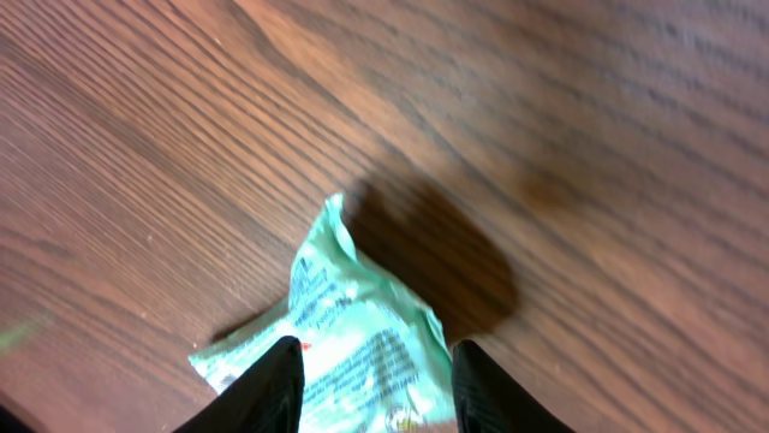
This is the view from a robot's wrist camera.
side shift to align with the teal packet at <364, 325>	5 mm to the left.
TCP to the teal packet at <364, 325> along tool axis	24 mm.
